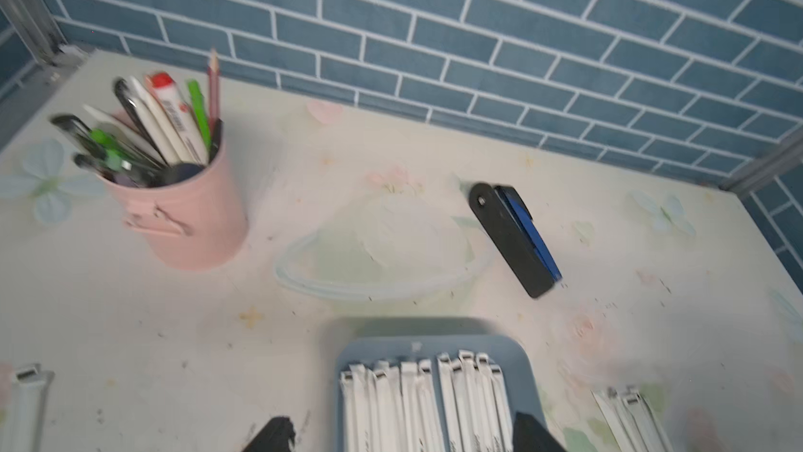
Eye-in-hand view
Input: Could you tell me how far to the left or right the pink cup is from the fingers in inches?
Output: Left 7.0 inches.
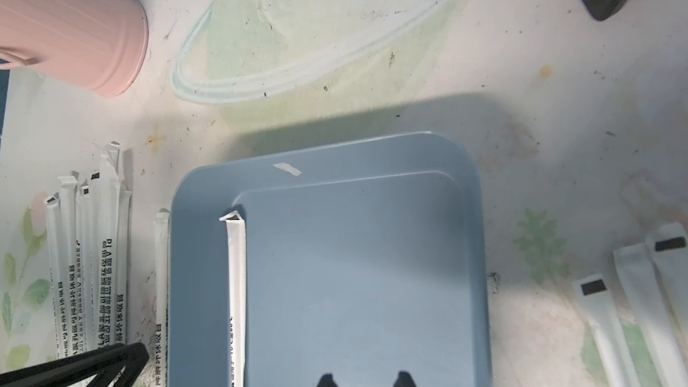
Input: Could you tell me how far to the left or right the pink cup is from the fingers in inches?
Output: Left 9.2 inches.
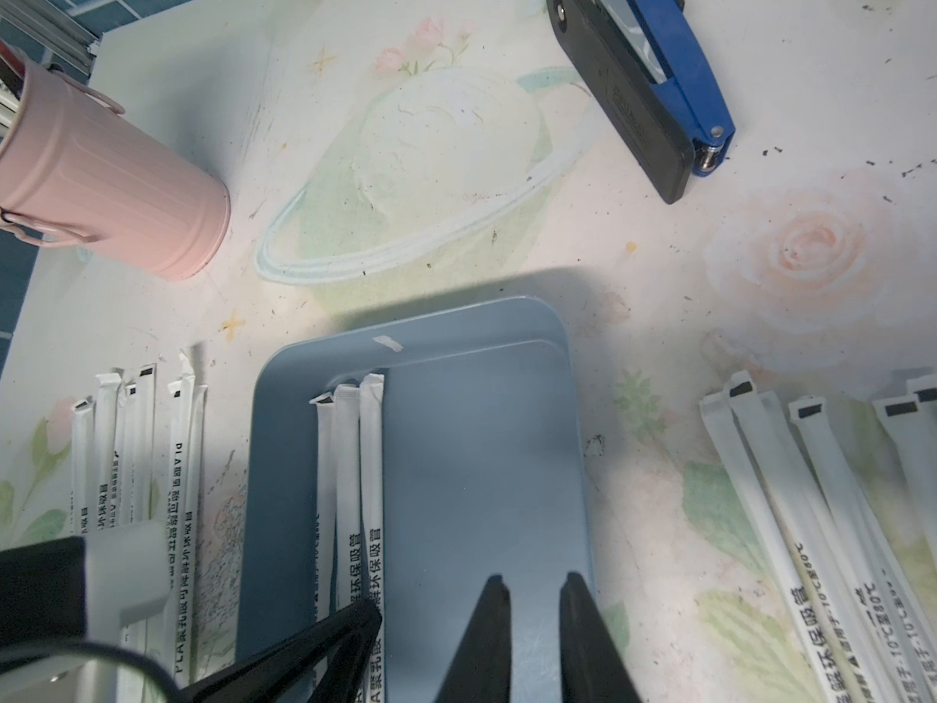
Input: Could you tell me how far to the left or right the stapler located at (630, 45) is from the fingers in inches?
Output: Right 2.3 inches.
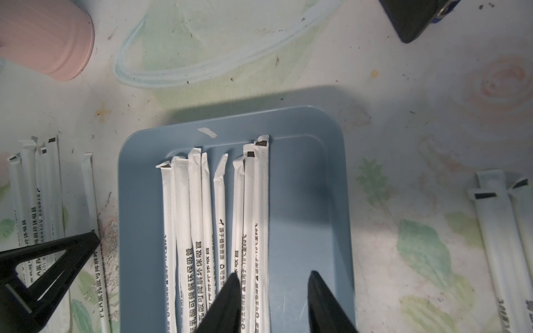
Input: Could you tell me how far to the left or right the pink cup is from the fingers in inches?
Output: Left 9.2 inches.
